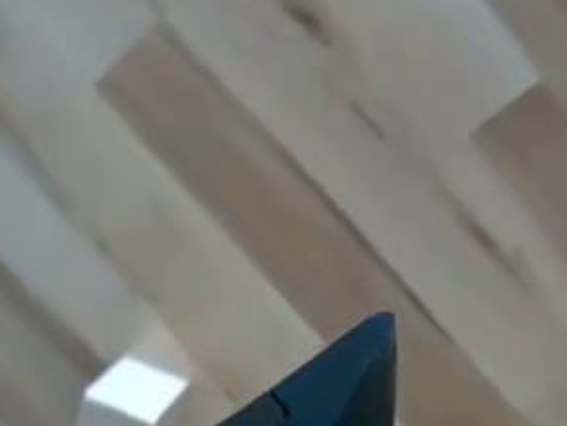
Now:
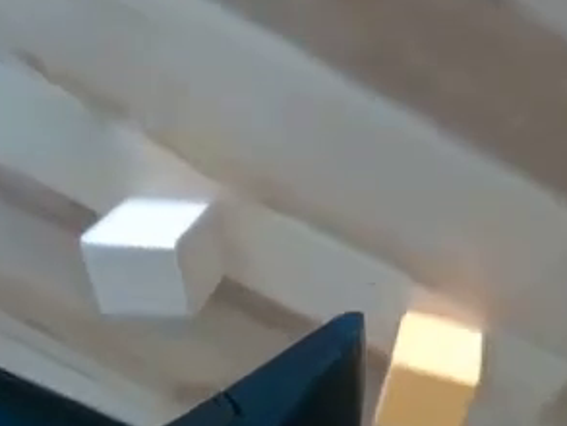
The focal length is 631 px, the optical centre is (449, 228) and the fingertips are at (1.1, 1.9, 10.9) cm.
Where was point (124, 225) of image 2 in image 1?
[120, 386]
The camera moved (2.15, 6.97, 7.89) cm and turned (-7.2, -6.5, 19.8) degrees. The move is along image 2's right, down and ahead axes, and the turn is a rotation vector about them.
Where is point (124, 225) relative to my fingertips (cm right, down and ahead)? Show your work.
Match in image 1: (120, 386)
Lens distortion: small
With the camera's turn undone = (120, 386) rotated by (7.2, 6.5, -19.8) degrees = (267, 382)
Shift in y = 382 - 225 = 157 px
Pixels from centre = 382 - 228 = 154 px
Depth = (focal length * move down - pixels from centre * move ahead) / shift = (631 * 6.97 - 154 * 7.89) / 157 = (4398.07 - 1215.06) / 157 = 3183.01 / 157 = 20.3 cm
Right of the camera = (x - centre x) * depth / focal length = (124 - 449) * 20.3 / 631 = -10.5 cm
Down from the camera = (y - centre y) * depth / focal length = (225 - 228) * 20.3 / 631 = -0.1 cm
From the fingertips = (right, down, depth) - fingertips = (-10.5, -0.1, 20.3) - (1.1, 1.9, 10.9) = (-11.6, -2.0, 9.4) cm
Between the fingers? no
